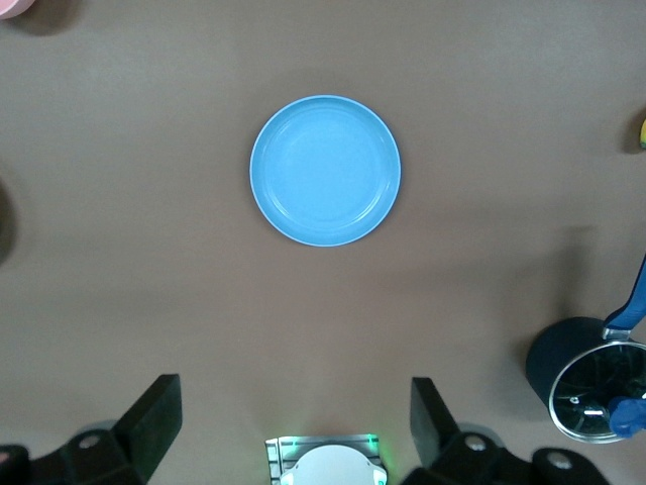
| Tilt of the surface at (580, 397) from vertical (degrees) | 81 |
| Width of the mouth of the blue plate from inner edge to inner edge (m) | 0.19 |
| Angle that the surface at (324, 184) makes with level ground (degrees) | 1 |
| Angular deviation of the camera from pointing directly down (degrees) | 17 |
